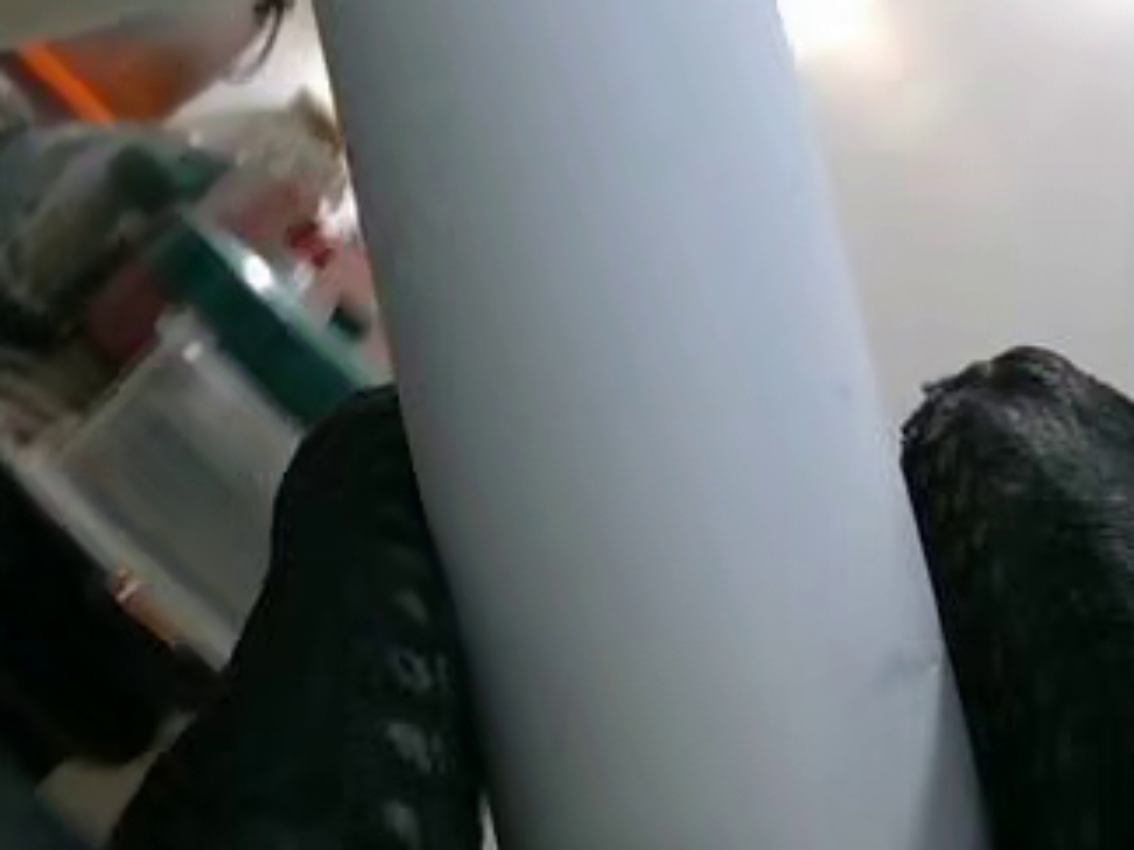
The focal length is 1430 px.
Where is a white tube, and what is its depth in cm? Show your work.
Pixel: (624, 327)
Endpoints: (408, 405), (856, 306)
Size in the image = sqrt((856 - 408)^2 + (405 - 306)^2) = 459 px
Real size: about 2.6 cm
Depth = focal length * real size / size in the image = 1430 * 2.6 / 459 = 8.1 cm
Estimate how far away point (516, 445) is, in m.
0.07
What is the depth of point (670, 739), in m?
0.07
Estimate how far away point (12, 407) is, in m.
1.05
